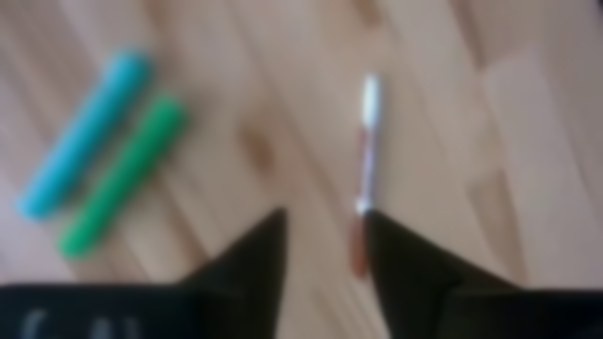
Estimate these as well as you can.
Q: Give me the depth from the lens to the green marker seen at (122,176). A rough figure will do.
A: 8 inches
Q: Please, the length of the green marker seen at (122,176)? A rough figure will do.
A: 5 inches
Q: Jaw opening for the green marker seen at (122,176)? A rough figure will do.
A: 1 inch
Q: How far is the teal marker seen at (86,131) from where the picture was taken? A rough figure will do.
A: 8 inches
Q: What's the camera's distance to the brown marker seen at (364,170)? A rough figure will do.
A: 8 inches
